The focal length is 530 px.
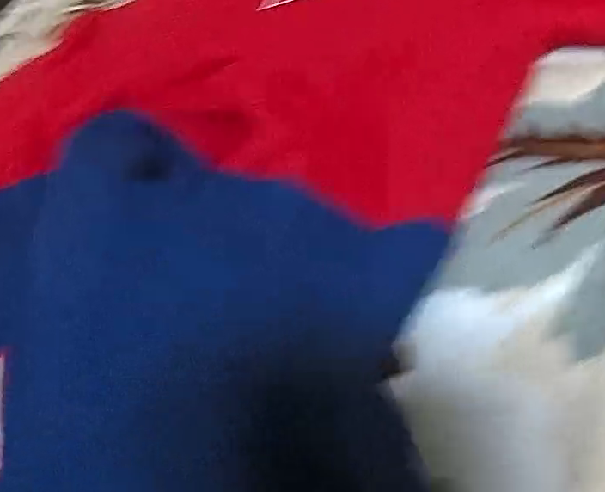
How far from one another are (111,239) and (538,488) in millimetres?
158

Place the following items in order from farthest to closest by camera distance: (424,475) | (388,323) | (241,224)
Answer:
(241,224)
(388,323)
(424,475)

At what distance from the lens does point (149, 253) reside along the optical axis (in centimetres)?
17.4

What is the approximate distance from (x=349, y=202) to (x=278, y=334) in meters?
0.053

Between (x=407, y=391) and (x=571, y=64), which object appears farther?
(x=571, y=64)

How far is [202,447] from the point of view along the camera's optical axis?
0.136 metres

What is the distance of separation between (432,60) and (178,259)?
135 mm

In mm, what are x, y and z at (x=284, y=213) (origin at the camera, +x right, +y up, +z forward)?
(-6, 10, 168)

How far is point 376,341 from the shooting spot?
143 millimetres

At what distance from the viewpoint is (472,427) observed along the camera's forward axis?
123 millimetres

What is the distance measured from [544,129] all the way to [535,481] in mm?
129

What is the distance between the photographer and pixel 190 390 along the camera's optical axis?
0.143m

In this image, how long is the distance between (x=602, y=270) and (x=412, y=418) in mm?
69

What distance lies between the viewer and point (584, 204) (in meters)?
0.151

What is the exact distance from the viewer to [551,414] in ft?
0.380

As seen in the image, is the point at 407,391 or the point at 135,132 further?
the point at 135,132

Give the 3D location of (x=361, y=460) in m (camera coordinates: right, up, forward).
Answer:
(0.014, -0.053, 0.122)

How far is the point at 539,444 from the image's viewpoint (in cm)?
11.3

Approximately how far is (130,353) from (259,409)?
0.049m

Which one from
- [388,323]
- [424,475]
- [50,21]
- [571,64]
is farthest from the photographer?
[50,21]

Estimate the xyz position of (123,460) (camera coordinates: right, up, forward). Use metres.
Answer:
(-0.056, -0.062, 0.144)

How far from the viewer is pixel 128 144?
206 millimetres

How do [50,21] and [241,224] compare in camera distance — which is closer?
[241,224]
